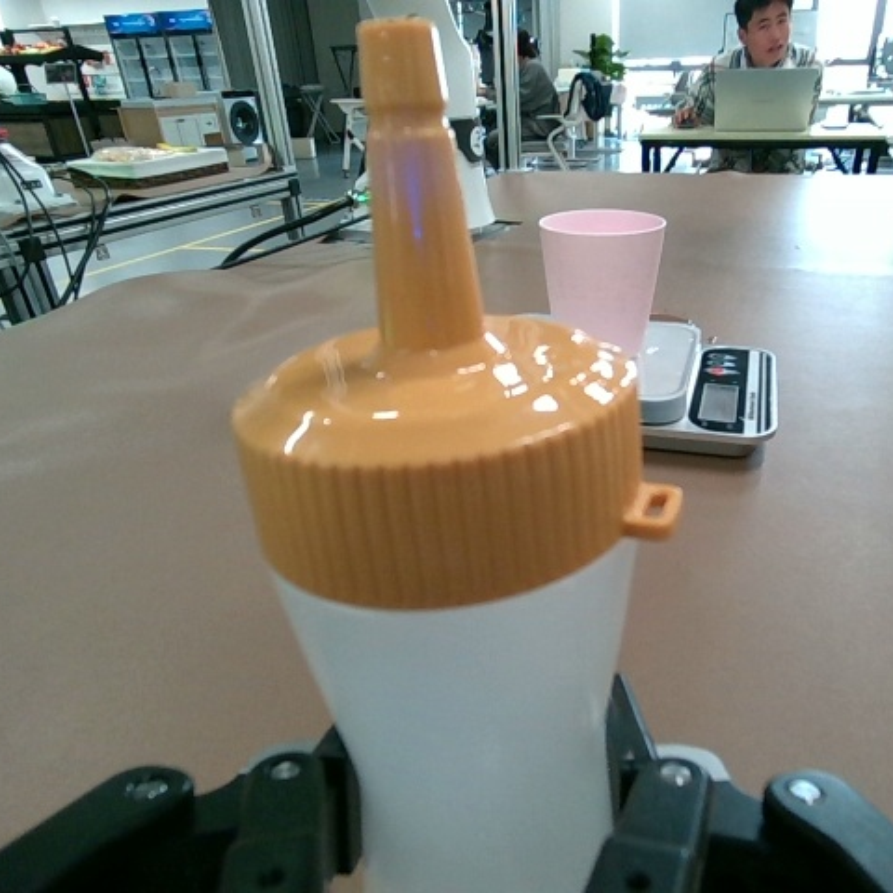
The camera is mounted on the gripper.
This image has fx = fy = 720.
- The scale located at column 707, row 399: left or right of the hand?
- It's right for the scale located at column 707, row 399.
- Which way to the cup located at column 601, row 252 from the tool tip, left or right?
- Right, judging by the image.
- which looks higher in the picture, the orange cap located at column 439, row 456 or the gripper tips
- The orange cap located at column 439, row 456 is higher in the picture.
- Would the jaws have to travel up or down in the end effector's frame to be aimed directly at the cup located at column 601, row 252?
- In the gripper's own frame, pointing straight at the cup located at column 601, row 252 requires the gripper to move up.
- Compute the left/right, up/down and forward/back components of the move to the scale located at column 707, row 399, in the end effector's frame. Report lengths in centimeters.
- In the gripper frame, the offset from the fingertips to the scale located at column 707, row 399 is 11.1 cm to the right, 5.8 cm up and 29.0 cm forward.
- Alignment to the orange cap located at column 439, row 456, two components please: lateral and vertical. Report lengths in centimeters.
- Adjust 0.3 cm to the left and 6.7 cm up.
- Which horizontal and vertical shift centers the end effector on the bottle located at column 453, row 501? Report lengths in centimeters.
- 0.2 cm to the left and 6.2 cm up in the end effector's frame.
